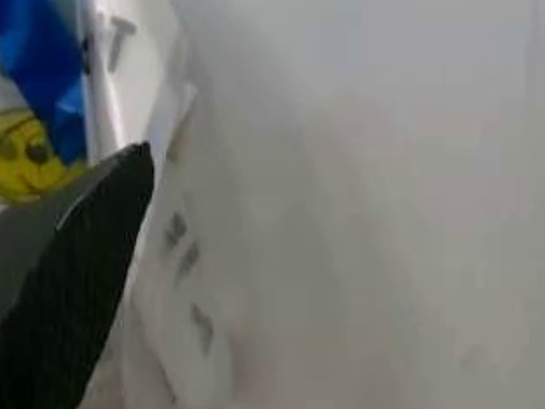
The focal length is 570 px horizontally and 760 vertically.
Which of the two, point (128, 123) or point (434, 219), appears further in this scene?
point (434, 219)

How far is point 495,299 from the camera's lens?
551mm

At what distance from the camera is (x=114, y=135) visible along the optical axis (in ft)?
1.322

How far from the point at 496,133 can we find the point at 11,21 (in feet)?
1.353

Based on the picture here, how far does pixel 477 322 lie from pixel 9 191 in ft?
1.420

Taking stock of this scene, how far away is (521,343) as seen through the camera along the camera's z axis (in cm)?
56.3

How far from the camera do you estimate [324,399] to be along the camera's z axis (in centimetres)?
58.9

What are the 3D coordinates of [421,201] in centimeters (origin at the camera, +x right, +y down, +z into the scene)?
(14.0, -0.2, 52.5)

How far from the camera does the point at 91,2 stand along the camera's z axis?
0.411 m

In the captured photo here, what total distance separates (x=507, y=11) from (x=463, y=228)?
15.6cm

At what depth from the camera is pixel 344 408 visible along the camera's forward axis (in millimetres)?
591

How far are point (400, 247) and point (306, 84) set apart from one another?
0.149m

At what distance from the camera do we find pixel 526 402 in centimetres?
58.3

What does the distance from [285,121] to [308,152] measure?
0.030 meters

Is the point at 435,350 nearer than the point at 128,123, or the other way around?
the point at 128,123

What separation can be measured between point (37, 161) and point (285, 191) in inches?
8.21

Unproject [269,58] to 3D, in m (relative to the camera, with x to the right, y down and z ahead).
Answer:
(-0.002, -0.096, 0.495)

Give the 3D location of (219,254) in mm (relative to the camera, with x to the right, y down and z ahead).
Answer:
(-49, 34, 546)

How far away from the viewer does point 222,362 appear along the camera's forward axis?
51.7 cm

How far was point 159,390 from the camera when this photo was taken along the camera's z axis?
44.8 centimetres
